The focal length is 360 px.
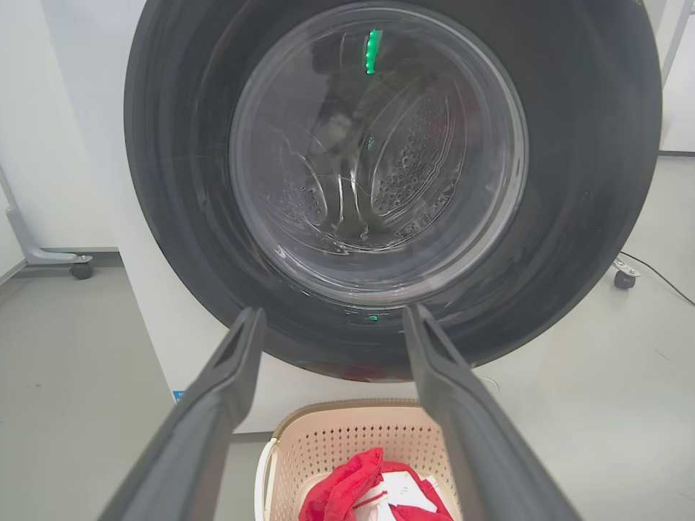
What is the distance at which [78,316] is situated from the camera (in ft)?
2.827

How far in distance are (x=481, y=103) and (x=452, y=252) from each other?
0.548 feet

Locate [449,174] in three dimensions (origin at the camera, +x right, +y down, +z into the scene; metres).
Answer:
(0.119, -0.099, 0.418)

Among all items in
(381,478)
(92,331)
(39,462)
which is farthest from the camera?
(92,331)

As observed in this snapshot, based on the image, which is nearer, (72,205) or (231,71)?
(231,71)

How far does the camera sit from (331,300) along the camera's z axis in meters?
0.436

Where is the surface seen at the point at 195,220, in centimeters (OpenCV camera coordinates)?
(-16.0, -4.2, 36.9)

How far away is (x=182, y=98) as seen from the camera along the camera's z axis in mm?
312

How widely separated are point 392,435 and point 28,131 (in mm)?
1025

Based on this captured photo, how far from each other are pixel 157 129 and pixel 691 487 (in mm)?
903

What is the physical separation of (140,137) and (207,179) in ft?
0.241

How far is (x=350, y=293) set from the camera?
1.470 ft

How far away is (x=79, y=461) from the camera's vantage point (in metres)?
0.559

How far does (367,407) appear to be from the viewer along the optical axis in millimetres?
519

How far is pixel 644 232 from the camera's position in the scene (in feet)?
4.540

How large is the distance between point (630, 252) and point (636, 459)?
2.859 feet

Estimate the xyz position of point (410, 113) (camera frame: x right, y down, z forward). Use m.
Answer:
(0.069, -0.159, 0.385)

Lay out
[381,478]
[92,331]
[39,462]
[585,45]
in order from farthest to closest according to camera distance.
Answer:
[92,331]
[39,462]
[381,478]
[585,45]

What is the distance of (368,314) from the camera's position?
43.8 cm

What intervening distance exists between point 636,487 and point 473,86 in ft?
2.158

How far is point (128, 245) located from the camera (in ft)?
1.303

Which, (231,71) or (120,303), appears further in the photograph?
(120,303)

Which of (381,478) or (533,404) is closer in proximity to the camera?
(381,478)
